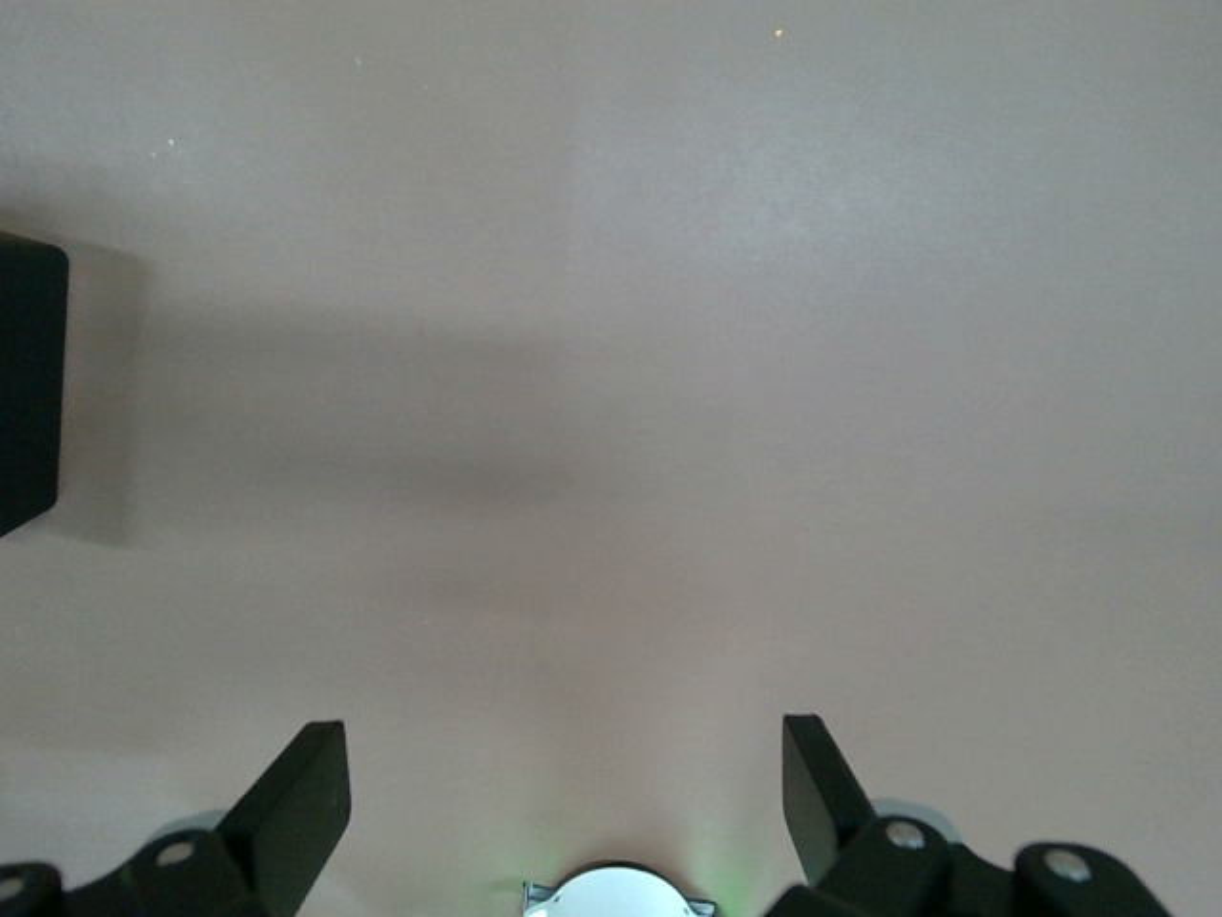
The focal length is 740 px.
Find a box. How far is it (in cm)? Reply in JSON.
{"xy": [29, 381], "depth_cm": 55.2}
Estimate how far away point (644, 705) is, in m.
0.67
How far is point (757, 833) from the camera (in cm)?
69.8
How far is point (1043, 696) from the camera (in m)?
0.65
